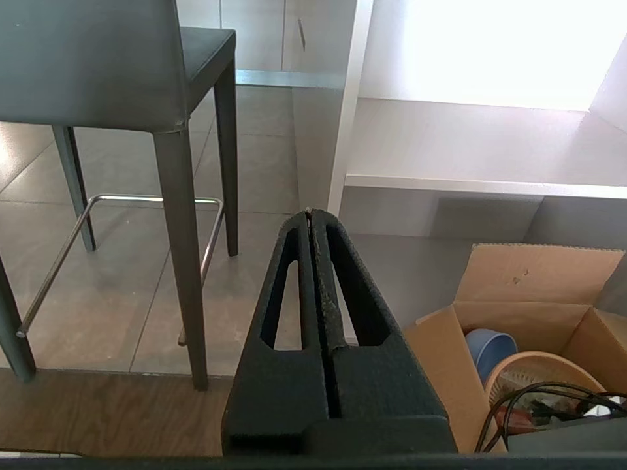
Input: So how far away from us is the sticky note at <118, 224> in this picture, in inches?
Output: Not in view.
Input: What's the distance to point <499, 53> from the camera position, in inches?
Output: 34 inches.
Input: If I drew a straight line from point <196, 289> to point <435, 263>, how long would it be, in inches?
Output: 23 inches.
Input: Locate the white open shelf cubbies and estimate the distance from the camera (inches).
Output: <477, 189>, 25 inches
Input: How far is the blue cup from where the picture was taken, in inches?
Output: 30 inches.
